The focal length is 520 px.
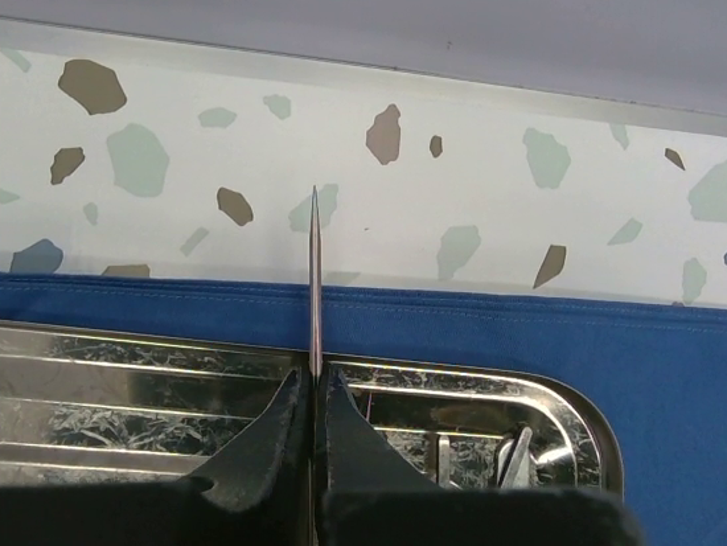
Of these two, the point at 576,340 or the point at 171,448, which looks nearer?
the point at 171,448

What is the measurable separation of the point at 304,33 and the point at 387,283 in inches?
3.56

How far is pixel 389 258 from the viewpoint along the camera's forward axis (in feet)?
0.560

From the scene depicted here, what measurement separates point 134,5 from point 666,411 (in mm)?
224

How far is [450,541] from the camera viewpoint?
3.1cm

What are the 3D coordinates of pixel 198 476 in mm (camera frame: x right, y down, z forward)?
(-24, 30, 74)

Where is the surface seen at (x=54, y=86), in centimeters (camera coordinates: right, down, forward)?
(-9.6, -5.8, 15.8)

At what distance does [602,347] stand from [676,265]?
0.047 meters

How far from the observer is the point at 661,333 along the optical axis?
0.586 feet

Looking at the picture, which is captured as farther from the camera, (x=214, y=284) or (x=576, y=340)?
(x=576, y=340)

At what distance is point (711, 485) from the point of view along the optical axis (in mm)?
175

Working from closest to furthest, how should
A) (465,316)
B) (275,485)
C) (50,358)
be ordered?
(275,485)
(50,358)
(465,316)

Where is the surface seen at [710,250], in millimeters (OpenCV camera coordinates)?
(128, -8, 193)

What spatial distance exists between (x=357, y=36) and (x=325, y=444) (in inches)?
5.70

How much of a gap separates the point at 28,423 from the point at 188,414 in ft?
0.145

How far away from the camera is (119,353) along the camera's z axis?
0.472ft

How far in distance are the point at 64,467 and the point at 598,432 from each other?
6.36 inches

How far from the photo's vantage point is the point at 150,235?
6.21 inches

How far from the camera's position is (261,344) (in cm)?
15.1

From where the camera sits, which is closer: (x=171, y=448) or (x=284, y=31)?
(x=171, y=448)

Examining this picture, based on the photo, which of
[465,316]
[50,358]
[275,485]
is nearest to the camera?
[275,485]

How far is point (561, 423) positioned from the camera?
0.164 metres

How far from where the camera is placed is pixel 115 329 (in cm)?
14.3
